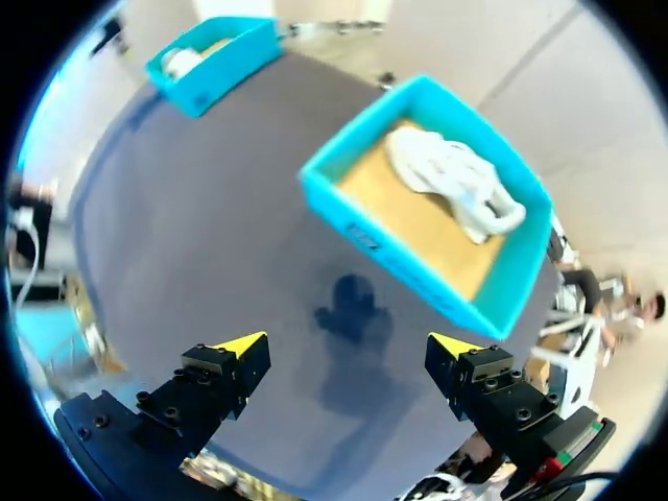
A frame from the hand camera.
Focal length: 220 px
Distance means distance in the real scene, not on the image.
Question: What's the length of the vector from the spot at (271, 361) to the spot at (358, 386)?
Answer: ~16.9 centimeters

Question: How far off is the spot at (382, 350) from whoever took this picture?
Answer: ~37.5 centimeters

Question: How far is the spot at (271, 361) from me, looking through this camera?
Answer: ~35.4 centimeters

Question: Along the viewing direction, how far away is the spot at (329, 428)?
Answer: ~35.1 centimeters

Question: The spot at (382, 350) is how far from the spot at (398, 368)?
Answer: ~5.4 centimeters

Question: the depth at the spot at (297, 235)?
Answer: ~37.6 centimeters

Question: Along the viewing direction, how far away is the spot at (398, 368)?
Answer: ~37.5 centimeters

